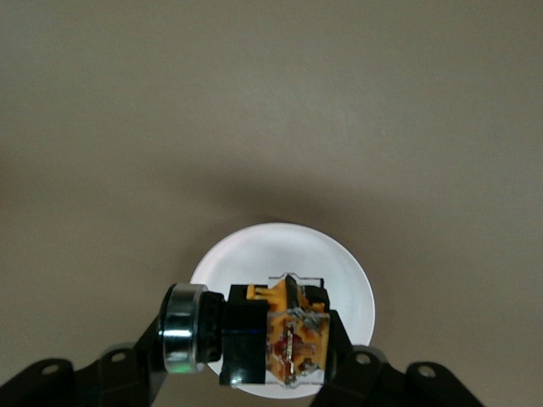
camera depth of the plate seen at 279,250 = 31.7 cm
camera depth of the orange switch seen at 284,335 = 12.3 cm
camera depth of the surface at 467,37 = 27.9 cm
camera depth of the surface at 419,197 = 30.4 cm
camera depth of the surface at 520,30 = 27.6 cm
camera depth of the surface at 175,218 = 32.2 cm
